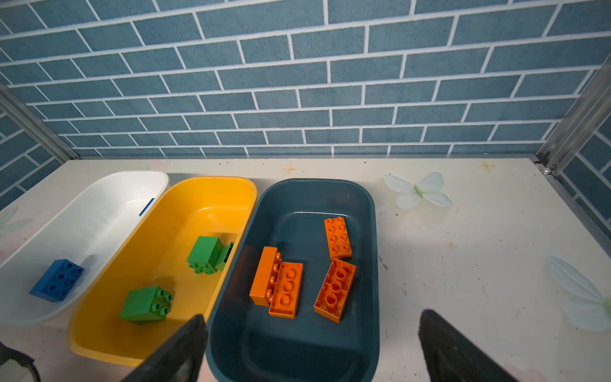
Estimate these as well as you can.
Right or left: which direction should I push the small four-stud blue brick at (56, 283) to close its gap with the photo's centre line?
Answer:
right
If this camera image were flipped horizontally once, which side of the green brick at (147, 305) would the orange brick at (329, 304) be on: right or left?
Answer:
left
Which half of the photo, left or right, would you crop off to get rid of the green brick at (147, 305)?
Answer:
left
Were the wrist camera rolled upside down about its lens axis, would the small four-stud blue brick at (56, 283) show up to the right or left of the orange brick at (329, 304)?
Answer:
right
